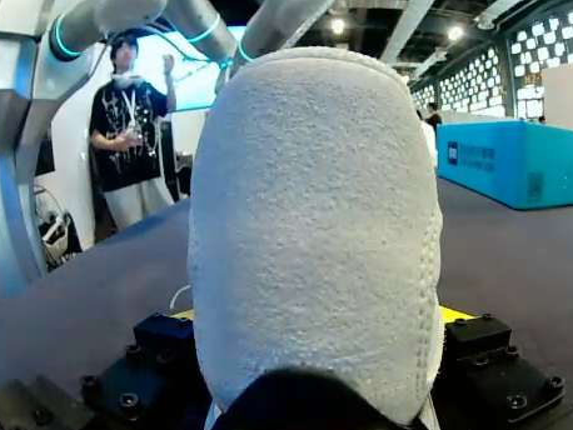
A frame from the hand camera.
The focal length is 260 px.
### Let me know the depth of the point at (511, 164).
29.7 centimetres.

### Let me know the depth of the point at (404, 65).
600.7 centimetres.

### Let me know the depth of the point at (139, 200).
136.8 centimetres.

### Let me know the depth of the point at (448, 160).
54.1 centimetres.

